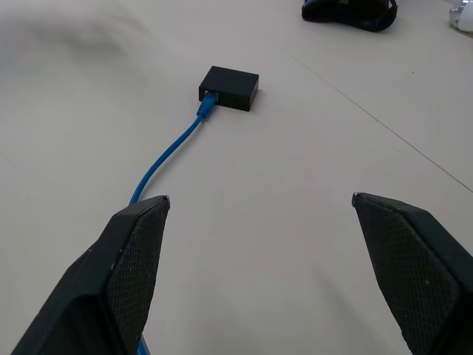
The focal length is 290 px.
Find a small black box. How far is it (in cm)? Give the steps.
Pixel: (233, 86)
Edge pixels: (201, 82), (256, 93)
Size in the image = sqrt((256 - 201)**2 + (93 - 82)**2) = 56 px
Real size ~ 5.3 cm
Distance = focal length * real size / size in the image = 290 * 5.3 / 56 = 27.4 cm
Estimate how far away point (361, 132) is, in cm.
27.6
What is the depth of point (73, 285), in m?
0.06
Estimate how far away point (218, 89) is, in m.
0.27
